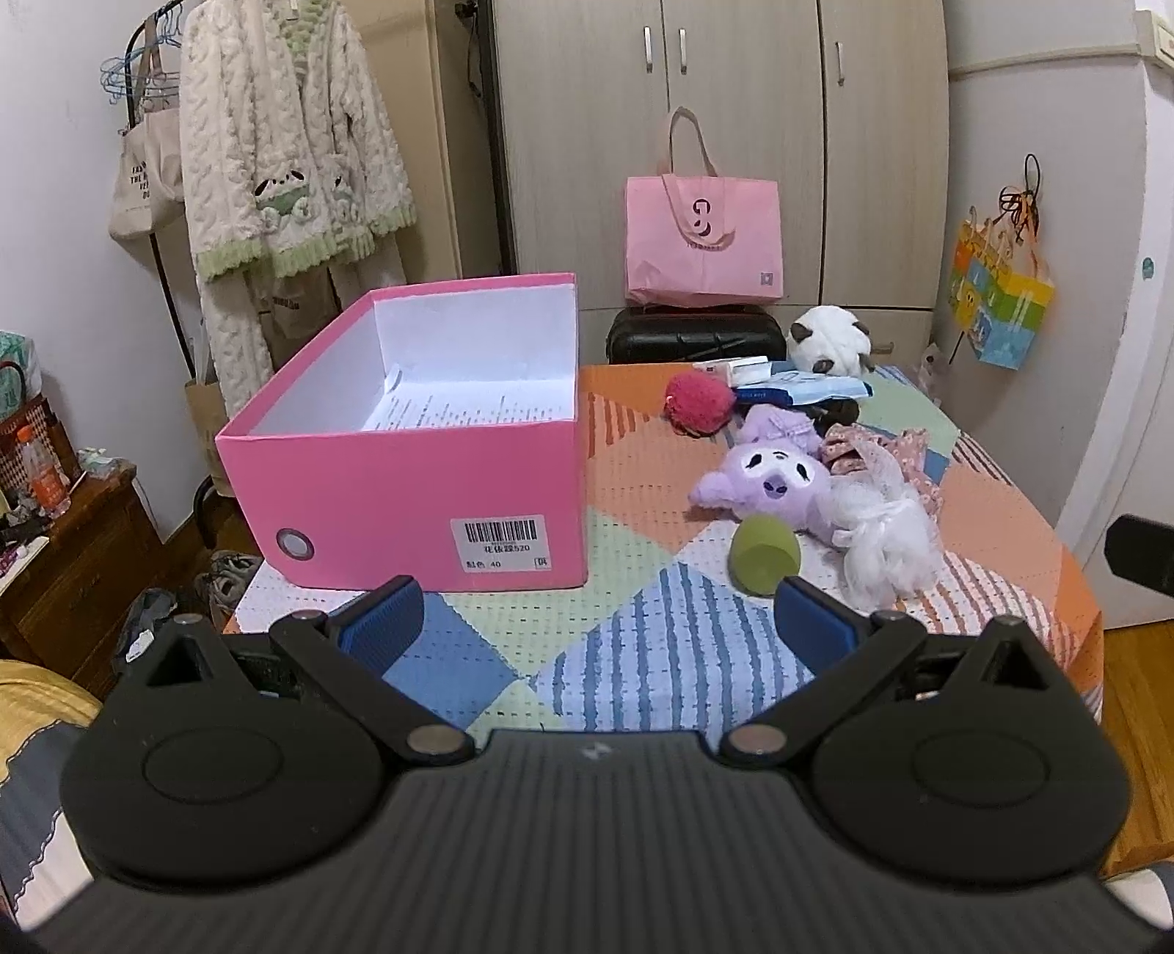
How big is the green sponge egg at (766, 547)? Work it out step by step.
Physical size: about 4.5 cm
Edges: (757, 596), (773, 517)
Size in pixels = sqrt((773 - 757)^2 + (596 - 517)^2) = 81 px
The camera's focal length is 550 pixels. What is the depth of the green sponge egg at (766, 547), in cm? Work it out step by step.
Distance from the camera = focal length * physical size / size in pixels = 550 * 4.5 / 81 = 30.6 cm
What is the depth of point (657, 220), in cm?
101.0
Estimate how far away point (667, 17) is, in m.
0.854
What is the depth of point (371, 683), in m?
0.074
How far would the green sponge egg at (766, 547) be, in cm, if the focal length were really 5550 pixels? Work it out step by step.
Distance from the camera = focal length * physical size / size in pixels = 5550 * 4.5 / 81 = 308.3 cm
